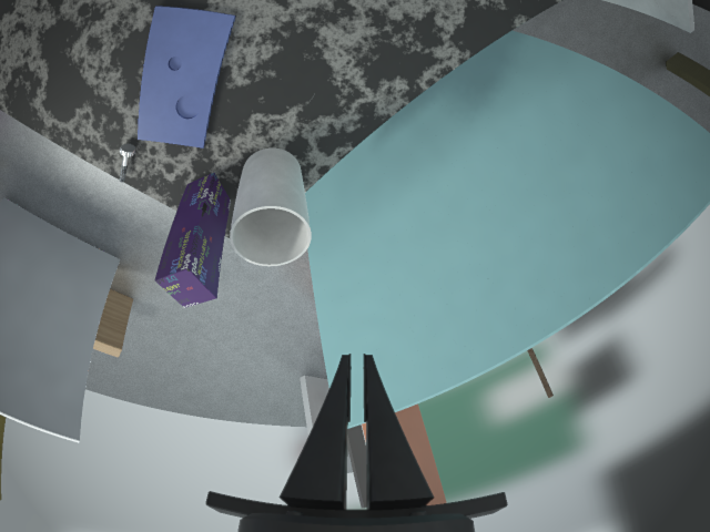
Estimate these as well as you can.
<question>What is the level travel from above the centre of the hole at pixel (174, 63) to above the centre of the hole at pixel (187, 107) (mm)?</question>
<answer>Approx. 75 millimetres.</answer>
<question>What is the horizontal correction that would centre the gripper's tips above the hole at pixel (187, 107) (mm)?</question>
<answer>Approx. 179 millimetres.</answer>
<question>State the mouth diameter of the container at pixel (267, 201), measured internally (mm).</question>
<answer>Approx. 105 millimetres.</answer>
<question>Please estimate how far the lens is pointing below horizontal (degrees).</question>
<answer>Approx. 39 degrees.</answer>
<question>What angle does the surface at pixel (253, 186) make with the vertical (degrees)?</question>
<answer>Approx. 1 degree.</answer>
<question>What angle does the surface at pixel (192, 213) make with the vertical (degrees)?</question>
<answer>Approx. 0 degrees.</answer>
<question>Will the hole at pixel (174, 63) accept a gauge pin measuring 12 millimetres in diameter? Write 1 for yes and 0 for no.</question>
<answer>1</answer>
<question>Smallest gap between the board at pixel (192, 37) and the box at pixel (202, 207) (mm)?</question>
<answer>Approx. 55 millimetres.</answer>
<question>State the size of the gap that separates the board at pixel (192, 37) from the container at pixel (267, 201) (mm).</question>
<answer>Approx. 79 millimetres.</answer>
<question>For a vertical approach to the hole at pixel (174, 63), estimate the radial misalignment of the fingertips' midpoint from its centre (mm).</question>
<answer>Approx. 204 millimetres.</answer>
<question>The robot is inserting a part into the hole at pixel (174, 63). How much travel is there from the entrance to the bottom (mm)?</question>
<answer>Approx. 7 millimetres.</answer>
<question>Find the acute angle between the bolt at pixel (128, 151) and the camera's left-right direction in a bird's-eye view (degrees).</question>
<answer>Approx. 53 degrees.</answer>
